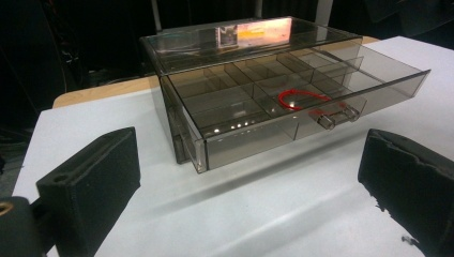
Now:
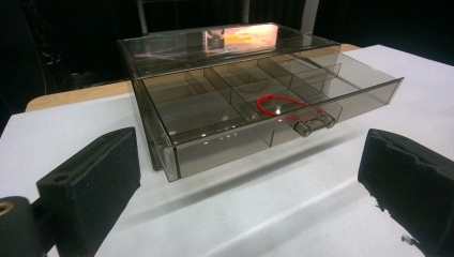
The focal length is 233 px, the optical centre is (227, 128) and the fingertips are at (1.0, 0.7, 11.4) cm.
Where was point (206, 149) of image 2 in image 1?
[232, 142]
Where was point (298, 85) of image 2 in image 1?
[319, 79]
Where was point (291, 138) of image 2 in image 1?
[315, 131]
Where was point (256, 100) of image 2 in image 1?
[277, 94]
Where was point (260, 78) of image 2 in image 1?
[280, 73]
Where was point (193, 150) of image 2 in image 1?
[221, 143]
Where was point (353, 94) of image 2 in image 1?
[377, 88]
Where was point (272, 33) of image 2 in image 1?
[290, 27]
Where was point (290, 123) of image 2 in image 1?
[314, 117]
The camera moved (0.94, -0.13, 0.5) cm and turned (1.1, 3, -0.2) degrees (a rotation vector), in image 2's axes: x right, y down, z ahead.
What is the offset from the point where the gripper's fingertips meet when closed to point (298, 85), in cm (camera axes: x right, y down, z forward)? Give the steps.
Same point in image 1: (319, 79)
Lens distortion: small
Without the rotation = (319, 79) rotated by (-1.1, -3, 0.2) degrees = (305, 85)
Disparity in x = 305 - 298 = 7 px, too small to triangulate
Depth ≈ 25.9 cm
Right of the camera = (x - centre x) * depth / focal length = (298 - 227) * 25.9 / 233 = 7.9 cm
Down from the camera = (y - centre y) * depth / focal length = (85 - 128) * 25.9 / 233 = -4.8 cm
From the fingertips = (right, down, depth) - fingertips = (7.9, -4.8, 25.9) - (1.0, 0.7, 11.4) = (6.9, -5.5, 14.5) cm
Would closing now pinch that exact spot? no
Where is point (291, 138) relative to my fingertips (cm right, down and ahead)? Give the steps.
Same point in image 1: (315, 131)
Lens distortion: small
Without the rotation = (315, 131) rotated by (-1.1, -3, 0.2) degrees = (301, 136)
Disparity in x = 301 - 291 = 10 px
Pixels from centre = 301 - 227 = 74 px
Depth = (focal length * move right - pixels from centre * move ahead) / disparity = (233 * 0.94 - 74 * 0.5) / 10 = (219.02 - 37) / 10 = 182.02 / 10 = 18.2 cm
Right of the camera = (x - centre x) * depth / focal length = (291 - 227) * 18.2 / 233 = 5.0 cm
Down from the camera = (y - centre y) * depth / focal length = (138 - 128) * 18.2 / 233 = 0.8 cm
From the fingertips = (right, down, depth) - fingertips = (5.0, 0.8, 18.2) - (1.0, 0.7, 11.4) = (4.0, 0.1, 6.8) cm
Would closing now pinch that exact spot? no
